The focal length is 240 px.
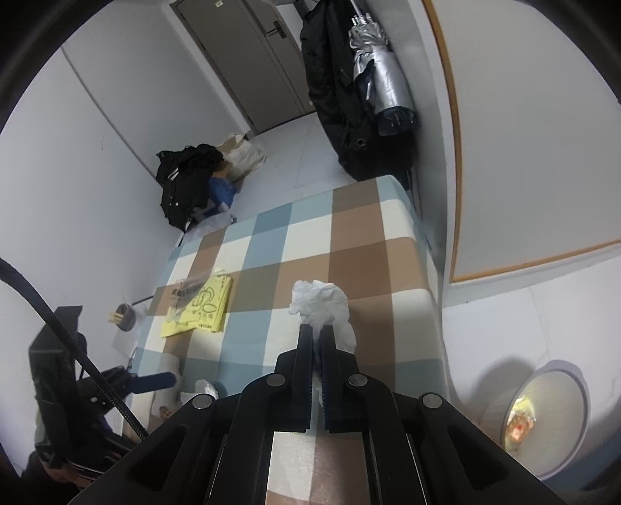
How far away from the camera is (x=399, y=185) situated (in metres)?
0.294

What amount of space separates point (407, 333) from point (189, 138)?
1905 mm

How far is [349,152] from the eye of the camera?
42.0 centimetres

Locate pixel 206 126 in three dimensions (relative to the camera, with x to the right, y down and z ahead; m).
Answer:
(-0.931, -1.202, 1.598)

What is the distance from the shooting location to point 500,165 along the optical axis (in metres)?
0.238

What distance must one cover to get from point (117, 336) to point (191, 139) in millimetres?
1429

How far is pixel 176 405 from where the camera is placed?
0.217m

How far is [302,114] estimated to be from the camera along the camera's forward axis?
203.5 cm

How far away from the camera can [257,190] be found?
1.358 m

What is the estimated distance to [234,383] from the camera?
215 mm

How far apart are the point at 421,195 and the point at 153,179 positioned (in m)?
1.381

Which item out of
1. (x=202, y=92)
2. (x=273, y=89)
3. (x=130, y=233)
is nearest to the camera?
(x=130, y=233)

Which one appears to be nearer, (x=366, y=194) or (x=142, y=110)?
(x=366, y=194)

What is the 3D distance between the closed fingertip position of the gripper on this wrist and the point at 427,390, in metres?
0.096

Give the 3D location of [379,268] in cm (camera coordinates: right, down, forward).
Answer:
(5.9, -0.1, 22.3)

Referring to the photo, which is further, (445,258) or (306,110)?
(306,110)

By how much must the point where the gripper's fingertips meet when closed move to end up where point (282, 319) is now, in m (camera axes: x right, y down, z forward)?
(-0.036, 0.014, 0.108)

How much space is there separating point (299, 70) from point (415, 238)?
90.84 inches

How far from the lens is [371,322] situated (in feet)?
0.645

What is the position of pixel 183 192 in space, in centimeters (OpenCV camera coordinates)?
(-66.8, -38.5, 101.6)

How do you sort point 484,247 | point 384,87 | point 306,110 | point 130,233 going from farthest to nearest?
point 306,110, point 130,233, point 484,247, point 384,87

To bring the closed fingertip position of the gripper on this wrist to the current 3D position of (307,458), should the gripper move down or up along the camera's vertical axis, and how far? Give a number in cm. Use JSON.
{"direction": "down", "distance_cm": 11.5}

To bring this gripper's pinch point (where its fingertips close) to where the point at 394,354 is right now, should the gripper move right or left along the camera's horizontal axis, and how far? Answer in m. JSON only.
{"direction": "right", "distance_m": 0.059}

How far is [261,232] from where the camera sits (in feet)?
1.098

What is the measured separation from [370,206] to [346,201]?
3.7 centimetres

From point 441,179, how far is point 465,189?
0.130 feet

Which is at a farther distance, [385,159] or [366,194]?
[385,159]
